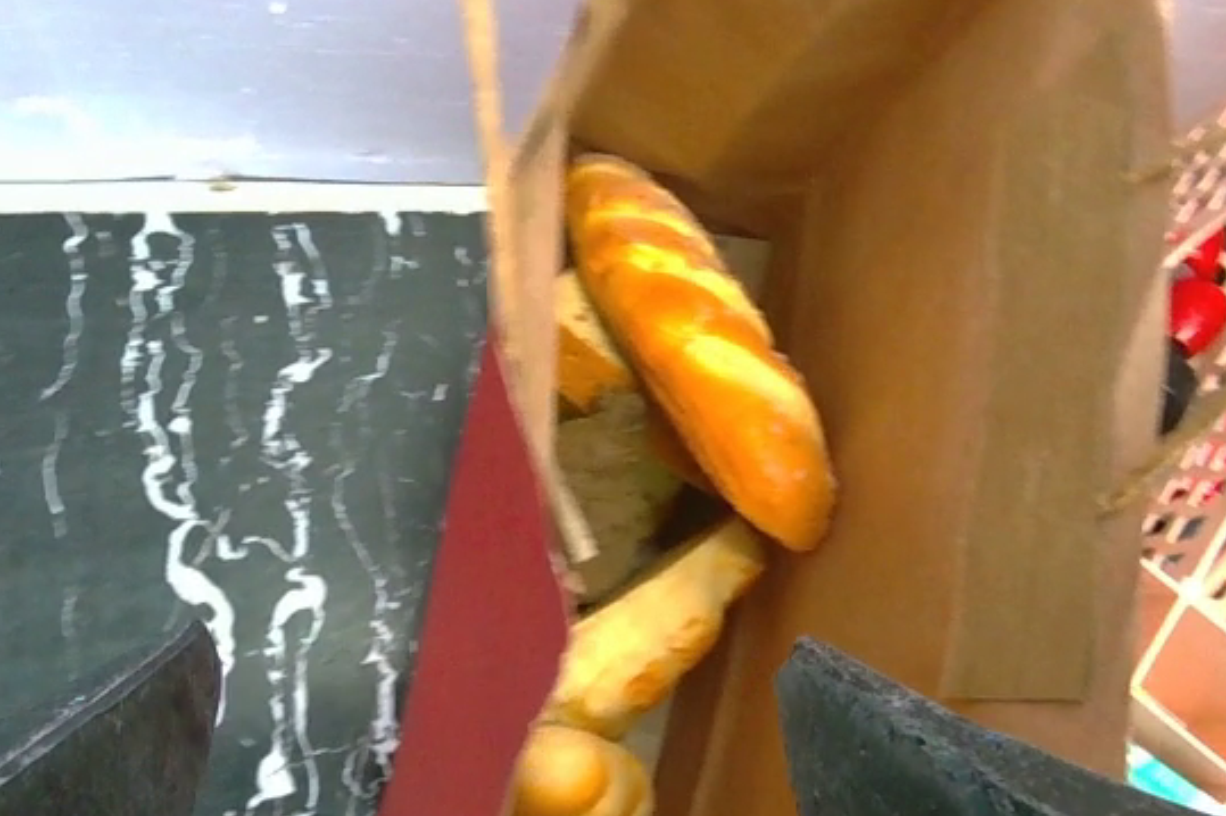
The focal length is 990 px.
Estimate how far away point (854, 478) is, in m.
0.309
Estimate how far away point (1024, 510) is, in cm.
21.4
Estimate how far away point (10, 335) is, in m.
0.422
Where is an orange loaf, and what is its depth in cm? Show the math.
Location: (681, 314)
Edges: (645, 385), (757, 311)
Size in pixels = √((757 - 645)² + (385 - 311)²) = 134 px
True size ≈ 4.8 cm
Depth = focal length · true size / size in pixels = 990 · 4.8 / 134 = 35.5 cm
